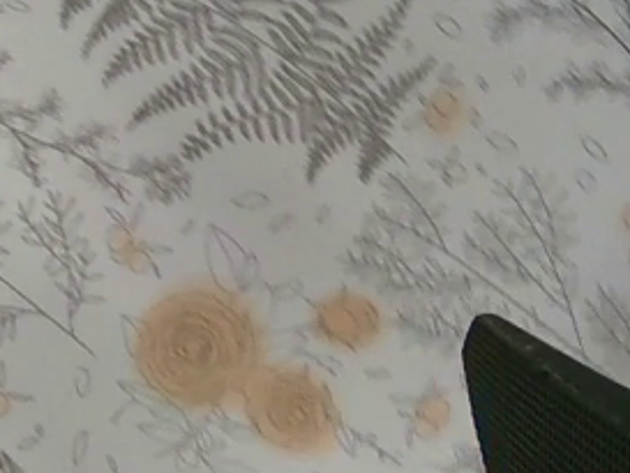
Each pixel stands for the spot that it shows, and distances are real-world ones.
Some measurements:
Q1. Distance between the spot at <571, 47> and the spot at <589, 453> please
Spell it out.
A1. ten inches

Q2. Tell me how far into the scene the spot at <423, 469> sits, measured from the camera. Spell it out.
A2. thirteen inches

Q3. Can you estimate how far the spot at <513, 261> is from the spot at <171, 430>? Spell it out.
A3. five inches

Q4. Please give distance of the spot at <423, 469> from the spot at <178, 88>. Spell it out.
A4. six inches

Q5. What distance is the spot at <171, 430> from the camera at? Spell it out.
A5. thirteen inches

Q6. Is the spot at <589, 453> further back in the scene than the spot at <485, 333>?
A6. no

